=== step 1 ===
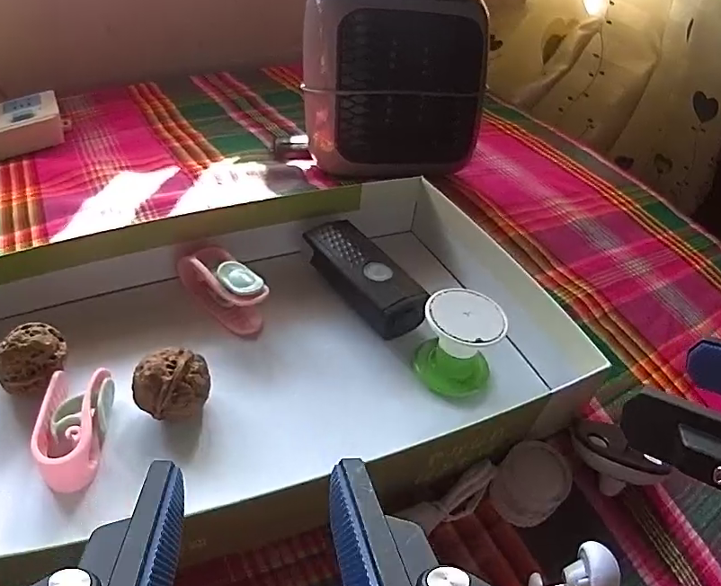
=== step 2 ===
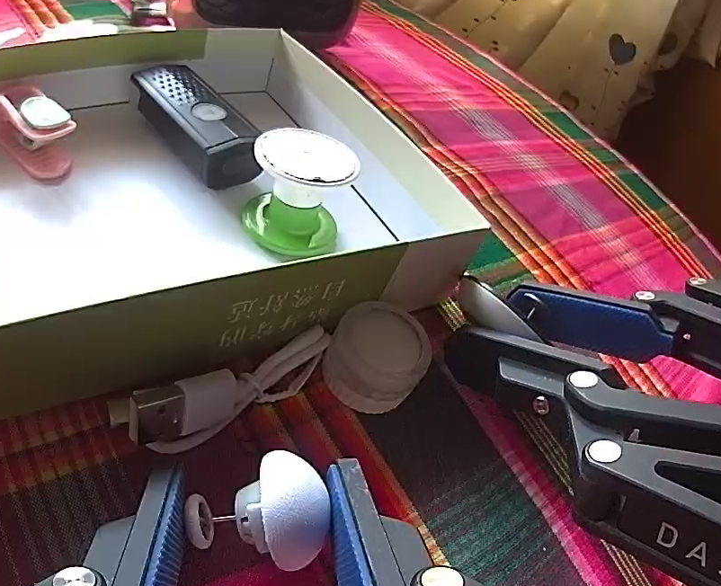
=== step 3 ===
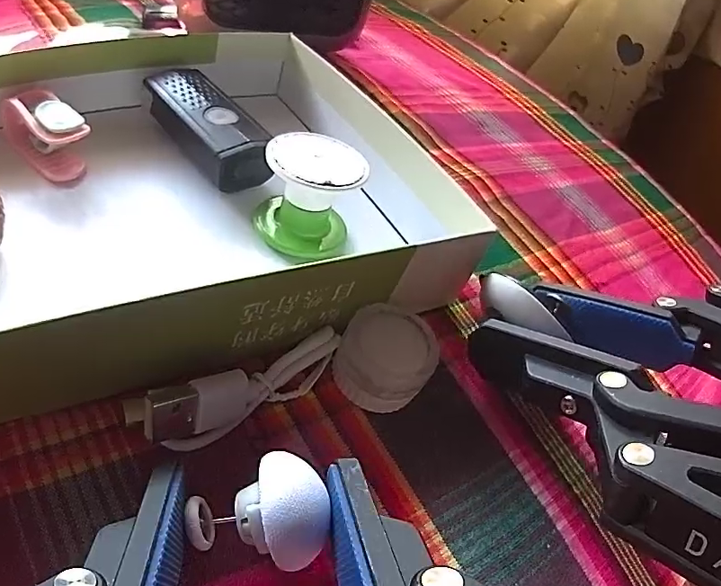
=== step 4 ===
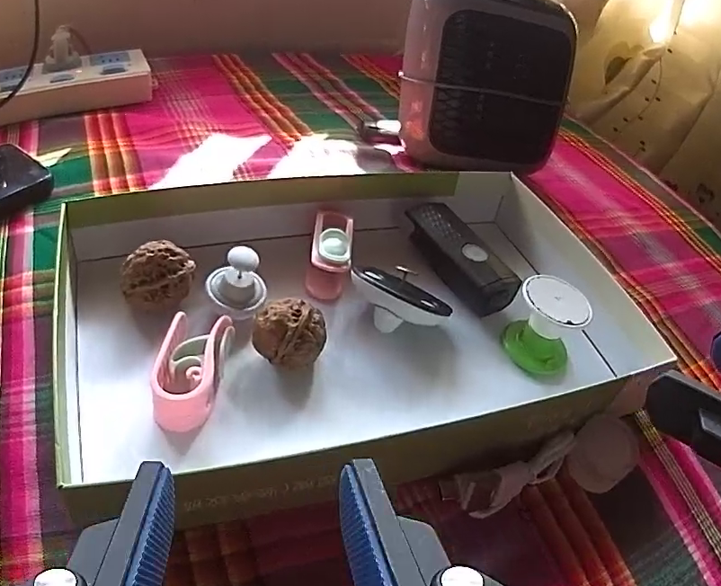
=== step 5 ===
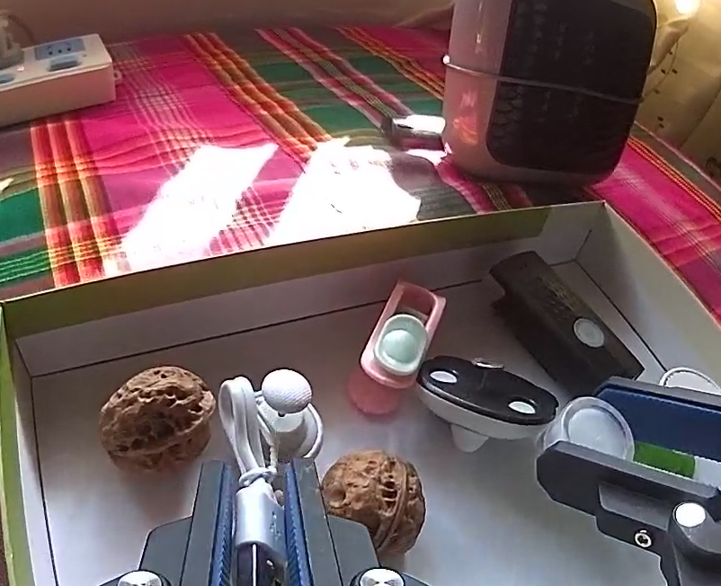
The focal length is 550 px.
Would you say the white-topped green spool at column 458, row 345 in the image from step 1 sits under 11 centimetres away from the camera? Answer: No.
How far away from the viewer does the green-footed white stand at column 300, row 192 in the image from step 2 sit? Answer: 17 centimetres.
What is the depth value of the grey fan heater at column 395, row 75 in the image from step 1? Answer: 31 centimetres.
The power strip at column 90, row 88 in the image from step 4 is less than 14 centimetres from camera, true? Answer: No.
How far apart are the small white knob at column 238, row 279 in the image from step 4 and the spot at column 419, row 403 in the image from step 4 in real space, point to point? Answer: 9 centimetres.
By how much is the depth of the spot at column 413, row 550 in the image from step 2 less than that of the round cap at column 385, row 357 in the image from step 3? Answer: 6 centimetres.
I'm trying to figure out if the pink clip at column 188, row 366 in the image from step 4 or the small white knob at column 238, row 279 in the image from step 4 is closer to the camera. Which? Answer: The pink clip.
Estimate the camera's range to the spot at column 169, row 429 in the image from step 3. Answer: 12 centimetres.
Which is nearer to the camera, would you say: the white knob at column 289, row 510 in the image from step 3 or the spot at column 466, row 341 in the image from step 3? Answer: The white knob at column 289, row 510 in the image from step 3.
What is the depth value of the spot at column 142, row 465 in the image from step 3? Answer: 12 centimetres.
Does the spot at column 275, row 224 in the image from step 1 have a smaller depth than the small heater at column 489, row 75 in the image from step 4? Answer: Yes.
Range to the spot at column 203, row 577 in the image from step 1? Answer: 15 centimetres.
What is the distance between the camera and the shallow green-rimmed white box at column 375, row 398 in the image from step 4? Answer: 21 centimetres.
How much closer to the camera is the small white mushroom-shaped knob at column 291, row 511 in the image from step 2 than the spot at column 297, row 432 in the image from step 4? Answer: 9 centimetres.
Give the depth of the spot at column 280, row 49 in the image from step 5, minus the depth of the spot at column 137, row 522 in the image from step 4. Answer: 31 centimetres.
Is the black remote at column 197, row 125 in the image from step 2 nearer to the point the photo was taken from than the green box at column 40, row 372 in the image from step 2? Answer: No.
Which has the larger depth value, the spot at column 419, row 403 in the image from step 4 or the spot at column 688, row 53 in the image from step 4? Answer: The spot at column 688, row 53 in the image from step 4.
